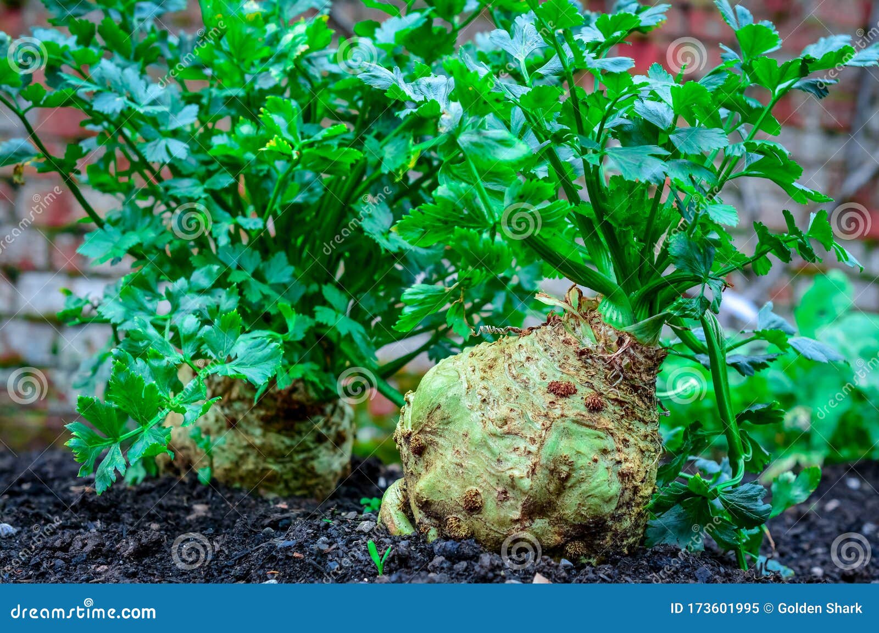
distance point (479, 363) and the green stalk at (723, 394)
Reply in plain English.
Roughly 4.5 in in a straight line.
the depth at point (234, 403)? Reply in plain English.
About 24.3 in.
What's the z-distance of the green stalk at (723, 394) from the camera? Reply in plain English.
I'd estimate 19.9 in.
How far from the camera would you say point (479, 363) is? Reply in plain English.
19.6 in from the camera.
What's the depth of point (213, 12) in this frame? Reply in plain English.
Roughly 21.9 in from the viewpoint.
